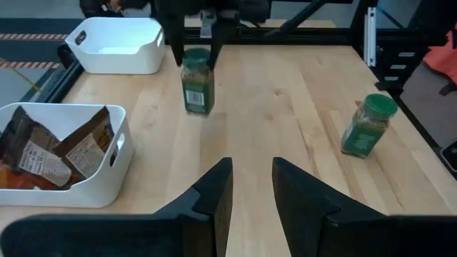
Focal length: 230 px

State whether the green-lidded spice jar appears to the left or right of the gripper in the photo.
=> right
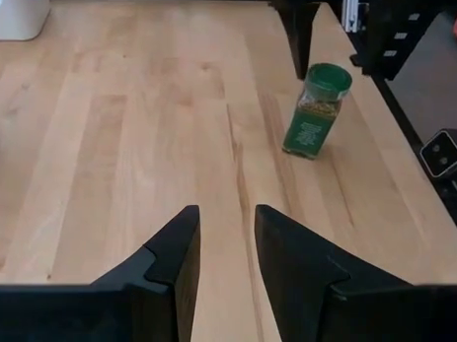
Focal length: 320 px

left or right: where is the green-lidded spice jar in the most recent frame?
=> right
